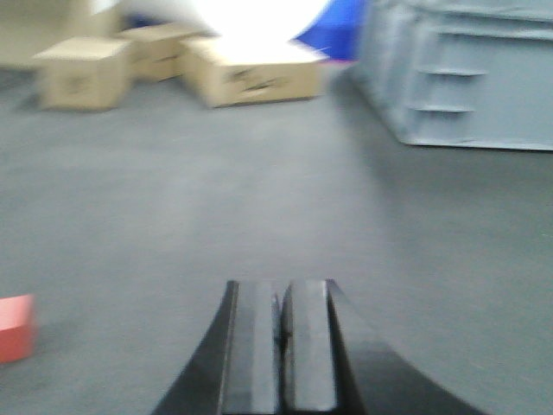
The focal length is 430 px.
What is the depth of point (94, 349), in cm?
34.1
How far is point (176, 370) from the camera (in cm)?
32.7
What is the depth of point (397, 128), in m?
0.797
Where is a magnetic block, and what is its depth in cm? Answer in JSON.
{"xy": [15, 326], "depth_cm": 31.5}
